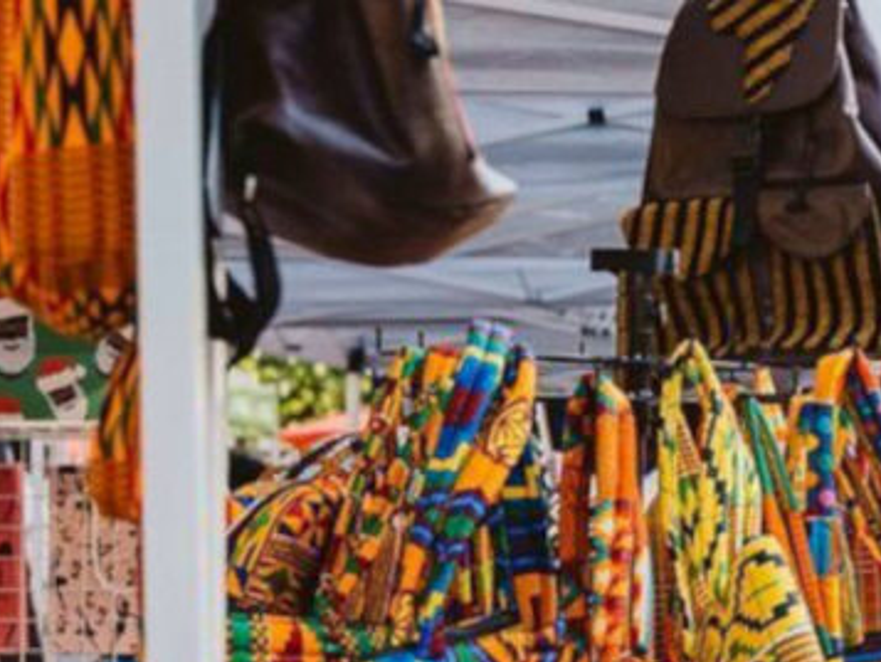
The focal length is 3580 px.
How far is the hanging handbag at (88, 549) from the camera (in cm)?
625.0
